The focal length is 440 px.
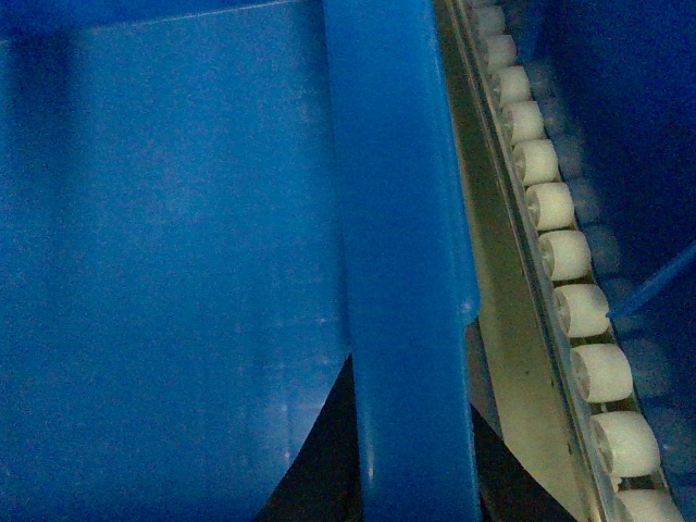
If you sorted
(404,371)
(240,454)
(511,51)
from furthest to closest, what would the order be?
(511,51), (240,454), (404,371)

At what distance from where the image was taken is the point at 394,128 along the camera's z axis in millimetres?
65

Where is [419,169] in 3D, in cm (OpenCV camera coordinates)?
(0.9, -1.5, 6.4)

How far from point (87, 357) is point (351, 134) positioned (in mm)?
229

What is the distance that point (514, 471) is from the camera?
6.7 centimetres

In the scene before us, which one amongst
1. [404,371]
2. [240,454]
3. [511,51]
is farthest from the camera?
[511,51]

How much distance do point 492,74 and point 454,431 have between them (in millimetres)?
329

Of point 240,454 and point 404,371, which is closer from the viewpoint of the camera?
point 404,371

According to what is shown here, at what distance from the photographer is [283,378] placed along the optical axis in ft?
0.72

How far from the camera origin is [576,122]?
0.846ft

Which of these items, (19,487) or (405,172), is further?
(19,487)

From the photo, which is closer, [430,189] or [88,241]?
[430,189]

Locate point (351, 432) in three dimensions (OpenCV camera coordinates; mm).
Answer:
(-1, 26, 69)

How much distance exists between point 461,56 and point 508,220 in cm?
12.8

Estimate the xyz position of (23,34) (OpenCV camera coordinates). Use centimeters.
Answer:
(-21.3, -15.0, 27.6)

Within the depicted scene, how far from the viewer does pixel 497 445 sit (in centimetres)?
7.3

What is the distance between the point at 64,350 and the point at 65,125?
136 mm

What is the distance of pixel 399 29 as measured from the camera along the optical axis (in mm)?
67

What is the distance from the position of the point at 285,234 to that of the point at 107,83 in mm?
154

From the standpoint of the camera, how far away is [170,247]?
241 mm

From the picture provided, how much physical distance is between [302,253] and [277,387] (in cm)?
7.1

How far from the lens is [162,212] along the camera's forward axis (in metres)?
0.25

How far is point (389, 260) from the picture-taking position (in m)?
0.06
